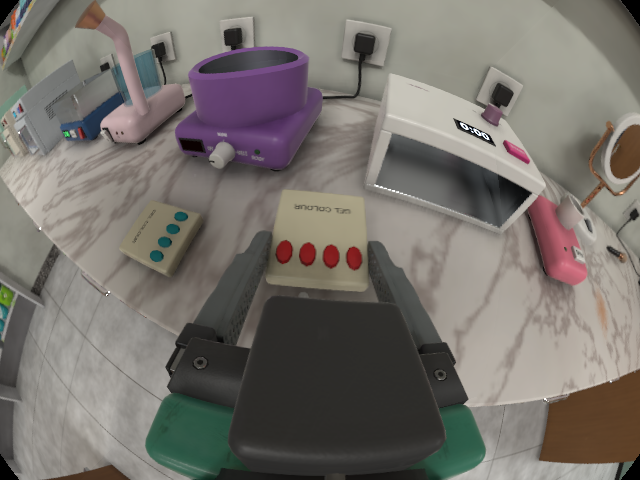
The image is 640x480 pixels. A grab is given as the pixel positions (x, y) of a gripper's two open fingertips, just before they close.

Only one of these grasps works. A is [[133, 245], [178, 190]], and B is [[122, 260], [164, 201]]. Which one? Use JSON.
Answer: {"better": "B", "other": "finger_hits_object"}

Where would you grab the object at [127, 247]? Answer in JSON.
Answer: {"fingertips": [[141, 273], [180, 205]]}

